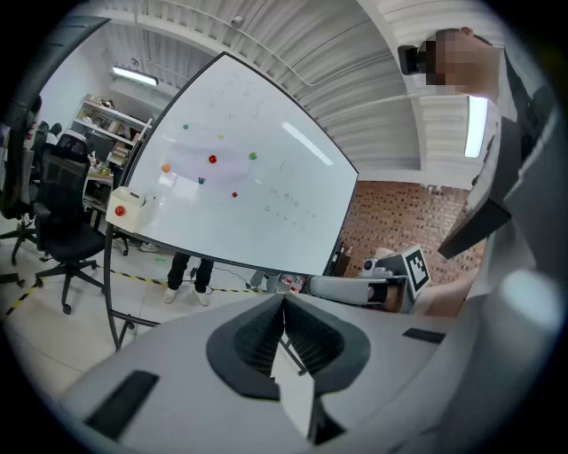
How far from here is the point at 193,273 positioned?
5.426ft

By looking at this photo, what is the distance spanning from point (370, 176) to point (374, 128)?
2.924 feet

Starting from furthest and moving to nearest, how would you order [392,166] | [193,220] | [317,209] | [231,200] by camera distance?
[392,166] > [317,209] > [231,200] > [193,220]

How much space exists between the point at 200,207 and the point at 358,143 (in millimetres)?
2601

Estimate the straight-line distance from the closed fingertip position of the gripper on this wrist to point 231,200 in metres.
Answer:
0.514

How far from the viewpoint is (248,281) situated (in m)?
2.175

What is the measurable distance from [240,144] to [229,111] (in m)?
0.166

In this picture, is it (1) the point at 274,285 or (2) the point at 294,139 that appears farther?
(1) the point at 274,285

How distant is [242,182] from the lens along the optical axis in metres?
0.554

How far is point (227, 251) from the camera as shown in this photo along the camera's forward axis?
57.4 centimetres

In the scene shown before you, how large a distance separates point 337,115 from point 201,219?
2.288m

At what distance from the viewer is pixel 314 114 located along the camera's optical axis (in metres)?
1.839

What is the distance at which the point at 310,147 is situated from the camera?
0.707m

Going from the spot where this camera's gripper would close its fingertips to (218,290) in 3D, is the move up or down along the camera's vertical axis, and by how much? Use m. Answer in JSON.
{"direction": "down", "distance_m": 0.840}

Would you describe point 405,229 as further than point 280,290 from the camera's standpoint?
No

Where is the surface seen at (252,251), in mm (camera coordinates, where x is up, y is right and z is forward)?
(-131, -148, 640)

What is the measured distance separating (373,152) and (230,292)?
3.271m

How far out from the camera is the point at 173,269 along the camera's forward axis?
115.2 centimetres

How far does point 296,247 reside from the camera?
79.1cm

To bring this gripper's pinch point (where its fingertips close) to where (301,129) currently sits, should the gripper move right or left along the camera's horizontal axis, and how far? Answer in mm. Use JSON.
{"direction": "right", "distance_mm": 95}

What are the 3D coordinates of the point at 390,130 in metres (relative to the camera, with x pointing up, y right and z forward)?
(1.362, 1.562, 1.386)

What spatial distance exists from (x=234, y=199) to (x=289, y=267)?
1.655 ft

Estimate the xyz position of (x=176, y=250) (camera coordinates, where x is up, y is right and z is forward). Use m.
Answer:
(-0.104, -0.427, 0.451)

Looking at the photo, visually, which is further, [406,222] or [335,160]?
[406,222]

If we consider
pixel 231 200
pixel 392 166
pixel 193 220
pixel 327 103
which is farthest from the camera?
pixel 392 166

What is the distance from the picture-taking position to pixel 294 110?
60.5 centimetres

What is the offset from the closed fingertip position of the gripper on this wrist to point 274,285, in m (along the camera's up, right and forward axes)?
(-0.959, -0.144, 2.017)
